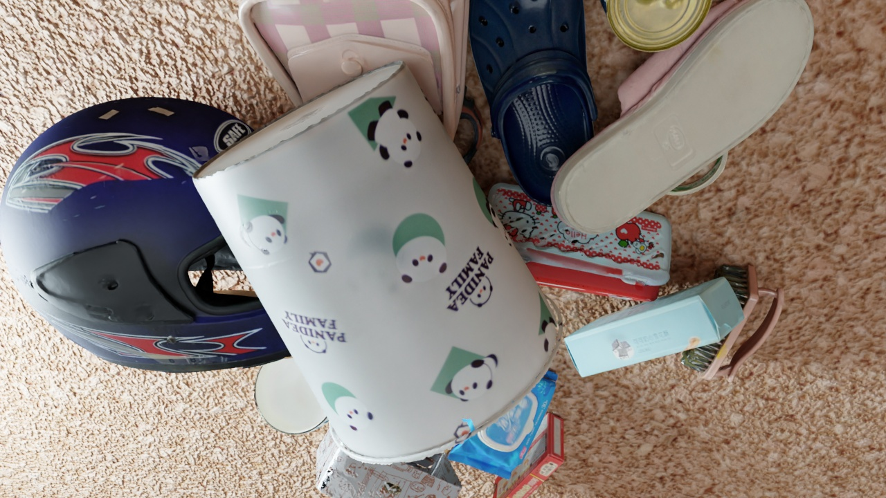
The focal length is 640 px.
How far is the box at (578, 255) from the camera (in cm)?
67.8
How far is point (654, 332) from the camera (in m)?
0.66
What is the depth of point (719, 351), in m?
0.68
